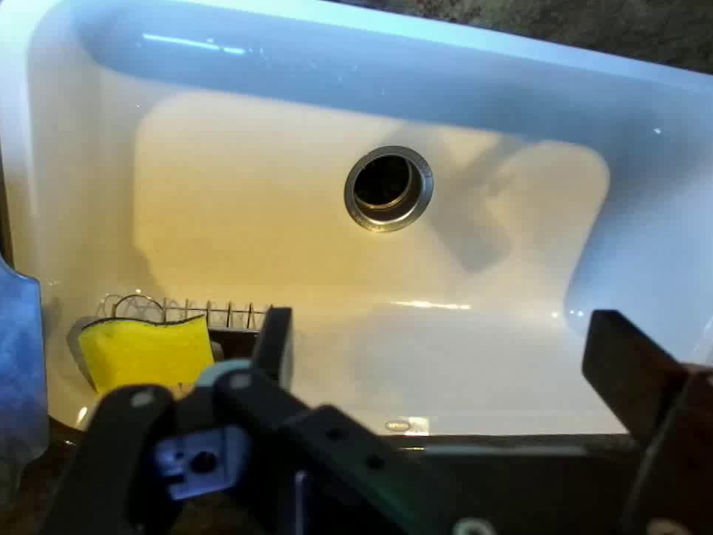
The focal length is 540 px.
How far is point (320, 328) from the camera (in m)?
0.709
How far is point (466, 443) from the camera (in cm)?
63.1
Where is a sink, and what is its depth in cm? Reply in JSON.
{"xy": [376, 282], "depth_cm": 73.5}
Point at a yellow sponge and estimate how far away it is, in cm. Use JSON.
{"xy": [145, 352], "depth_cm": 54.1}
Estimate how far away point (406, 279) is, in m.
0.742
